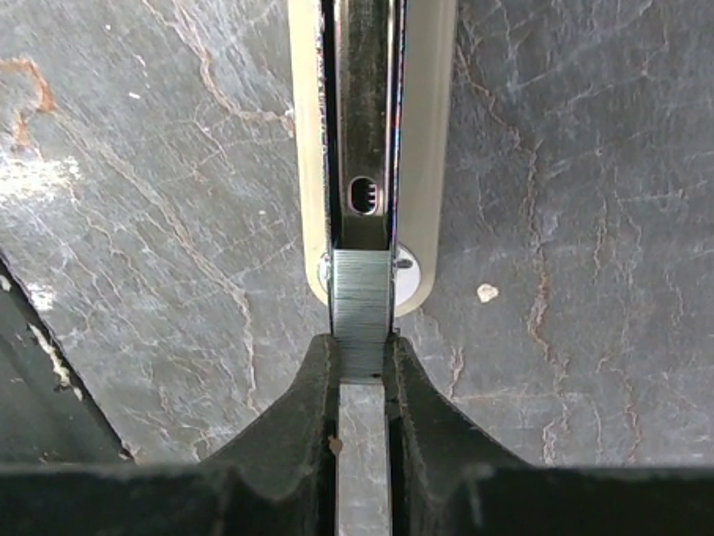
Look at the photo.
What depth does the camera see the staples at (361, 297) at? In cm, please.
13.7

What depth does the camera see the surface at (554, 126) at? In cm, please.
14.4

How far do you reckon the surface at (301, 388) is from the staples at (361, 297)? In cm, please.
3.3

